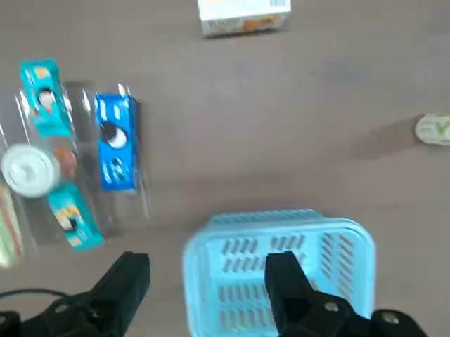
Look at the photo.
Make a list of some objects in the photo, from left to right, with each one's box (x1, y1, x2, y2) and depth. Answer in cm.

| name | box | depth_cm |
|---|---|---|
| blue snack package | [94, 93, 138, 192] | 49.1 |
| light blue plastic basket | [183, 209, 375, 337] | 63.8 |
| white cardboard box | [198, 0, 291, 36] | 46.3 |

